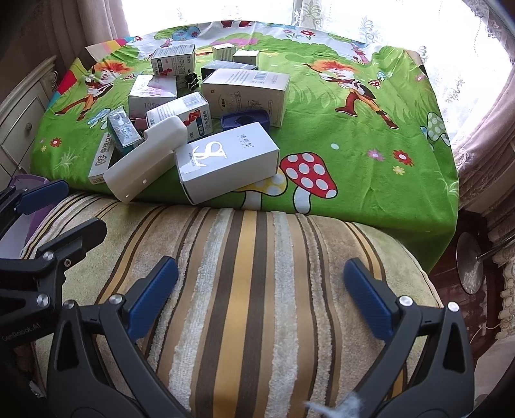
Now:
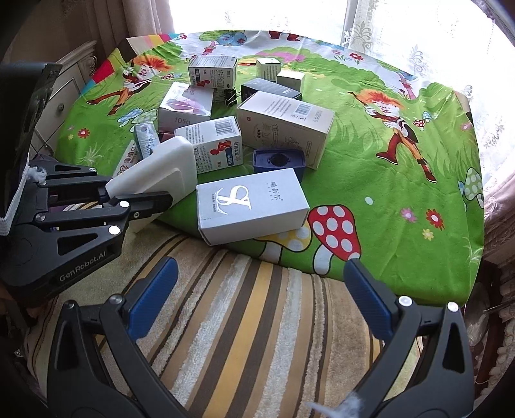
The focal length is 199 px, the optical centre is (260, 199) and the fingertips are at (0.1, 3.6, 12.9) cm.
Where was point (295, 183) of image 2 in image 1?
[263, 132]
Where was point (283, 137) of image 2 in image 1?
[246, 101]
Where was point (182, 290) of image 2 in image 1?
[174, 244]
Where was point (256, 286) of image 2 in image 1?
[244, 226]
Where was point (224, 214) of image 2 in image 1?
[203, 166]
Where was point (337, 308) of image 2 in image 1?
[327, 234]
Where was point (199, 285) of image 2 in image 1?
[189, 235]
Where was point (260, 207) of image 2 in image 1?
[235, 155]
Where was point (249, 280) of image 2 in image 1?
[236, 223]
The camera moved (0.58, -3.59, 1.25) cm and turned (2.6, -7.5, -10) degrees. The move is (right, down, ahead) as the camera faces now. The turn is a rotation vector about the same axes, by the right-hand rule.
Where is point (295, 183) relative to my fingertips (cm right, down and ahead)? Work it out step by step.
Same point in image 1: (263, 132)
Lens distortion: too large to triangulate
Depth ≈ 15.7 cm
Right of the camera = (x - centre x) · depth / focal length = (295 - 260) · 15.7 / 199 = 2.8 cm
Down from the camera = (y - centre y) · depth / focal length = (183 - 199) · 15.7 / 199 = -1.3 cm
Offset = (right, down, depth) - fingertips = (2.8, -1.3, 15.7) - (0.1, 3.6, 12.9) = (2.7, -4.9, 2.8) cm
Is that point where the fingertips would close? no
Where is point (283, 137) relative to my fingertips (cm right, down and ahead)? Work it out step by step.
Same point in image 1: (246, 101)
Lens distortion: too large to triangulate
Depth ≈ 19.5 cm
Right of the camera ≈ 2.4 cm
Down from the camera ≈ -6.3 cm
Offset = (right, down, depth) - fingertips = (2.4, -6.3, 19.5) - (0.1, 3.6, 12.9) = (2.3, -9.9, 6.6) cm
Is that point where the fingertips would close? no
